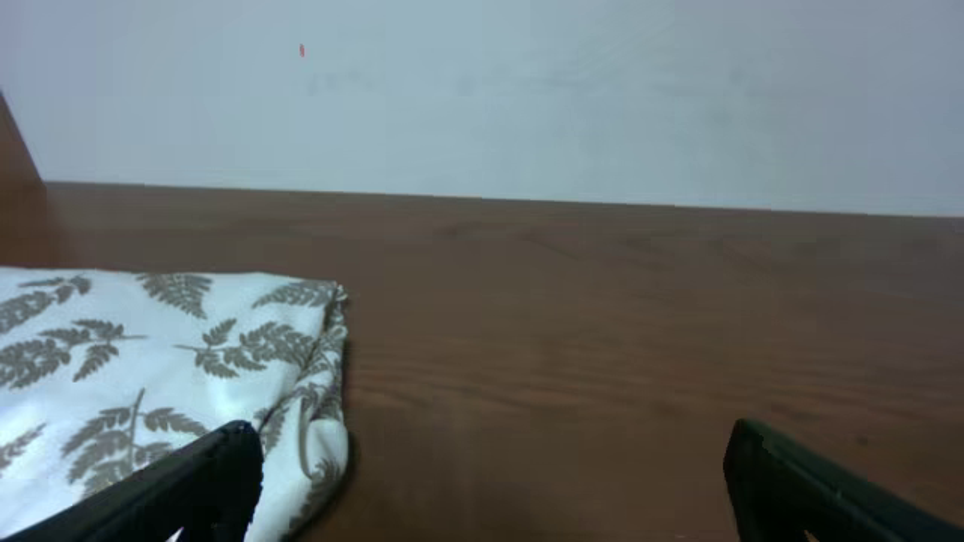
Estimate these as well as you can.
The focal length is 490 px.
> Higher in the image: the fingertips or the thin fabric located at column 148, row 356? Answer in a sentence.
The thin fabric located at column 148, row 356 is higher in the image.
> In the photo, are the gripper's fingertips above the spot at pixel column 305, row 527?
Yes.
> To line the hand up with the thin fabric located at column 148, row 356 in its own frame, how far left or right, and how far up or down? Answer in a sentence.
The gripper should go 18 cm to the left and 9 cm down.
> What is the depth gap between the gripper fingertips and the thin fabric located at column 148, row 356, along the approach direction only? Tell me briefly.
15 cm.
